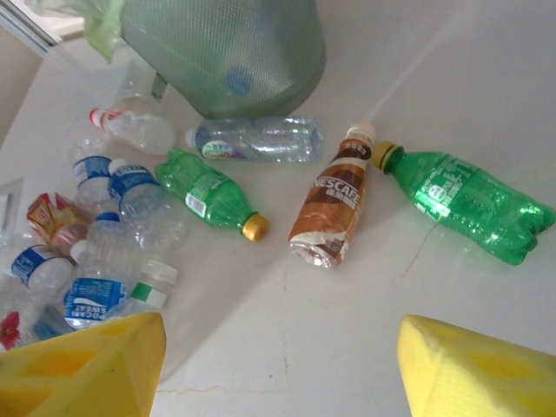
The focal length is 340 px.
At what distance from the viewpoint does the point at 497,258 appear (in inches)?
12.18

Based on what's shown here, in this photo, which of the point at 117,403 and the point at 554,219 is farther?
the point at 554,219

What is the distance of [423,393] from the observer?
7.9 cm

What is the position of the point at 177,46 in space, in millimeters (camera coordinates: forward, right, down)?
(337, -98, -161)

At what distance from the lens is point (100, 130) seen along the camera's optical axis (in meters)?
0.60

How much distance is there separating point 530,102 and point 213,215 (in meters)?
0.36

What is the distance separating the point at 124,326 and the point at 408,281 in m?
0.30

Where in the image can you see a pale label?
(219,149)

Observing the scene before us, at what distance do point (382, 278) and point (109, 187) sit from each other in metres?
0.35

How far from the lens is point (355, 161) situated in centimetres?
35.5

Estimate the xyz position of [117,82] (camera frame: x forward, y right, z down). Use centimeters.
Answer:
(63.7, -29.8, -23.8)

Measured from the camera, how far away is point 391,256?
1.127 ft

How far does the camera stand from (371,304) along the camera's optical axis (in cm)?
33.3

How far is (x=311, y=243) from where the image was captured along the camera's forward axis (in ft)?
1.02

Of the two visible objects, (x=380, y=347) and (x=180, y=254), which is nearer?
(x=380, y=347)

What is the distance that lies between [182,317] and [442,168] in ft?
1.06

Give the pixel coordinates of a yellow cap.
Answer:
(254, 227)

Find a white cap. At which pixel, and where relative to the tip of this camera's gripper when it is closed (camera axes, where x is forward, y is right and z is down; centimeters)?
[360,131], offset (28.0, 9.1, -11.8)

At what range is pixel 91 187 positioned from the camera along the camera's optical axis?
0.47 meters

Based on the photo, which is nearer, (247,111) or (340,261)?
(340,261)
